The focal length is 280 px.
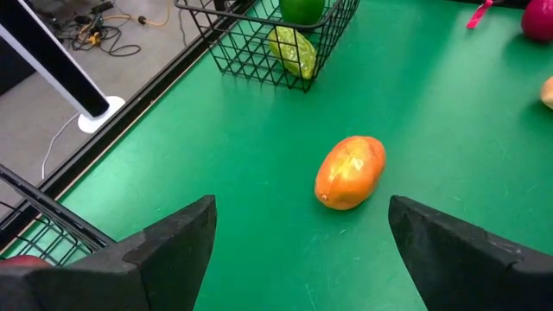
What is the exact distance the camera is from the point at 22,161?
154.8 centimetres

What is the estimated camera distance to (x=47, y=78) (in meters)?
1.38

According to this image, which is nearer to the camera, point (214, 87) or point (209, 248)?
point (209, 248)

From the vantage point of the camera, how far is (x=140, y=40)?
231.2 cm

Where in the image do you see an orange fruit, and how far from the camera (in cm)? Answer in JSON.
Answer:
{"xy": [351, 171], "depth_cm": 27.0}

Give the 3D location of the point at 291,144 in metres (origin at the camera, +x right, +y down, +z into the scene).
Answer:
(0.017, -0.018, 0.373)

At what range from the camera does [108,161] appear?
1.307 ft

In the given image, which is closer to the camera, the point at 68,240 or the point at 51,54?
the point at 68,240

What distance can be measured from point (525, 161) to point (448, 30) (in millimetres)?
263

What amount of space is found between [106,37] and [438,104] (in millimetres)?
2833

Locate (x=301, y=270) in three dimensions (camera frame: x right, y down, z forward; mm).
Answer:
(23, 114, 283)

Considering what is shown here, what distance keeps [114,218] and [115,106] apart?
158.7 cm

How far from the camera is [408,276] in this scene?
267 millimetres

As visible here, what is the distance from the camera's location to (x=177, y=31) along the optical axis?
2307mm

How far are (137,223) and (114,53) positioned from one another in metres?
2.41

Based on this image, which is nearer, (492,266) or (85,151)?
(492,266)

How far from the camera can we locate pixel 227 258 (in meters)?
0.30

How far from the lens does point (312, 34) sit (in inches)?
19.73
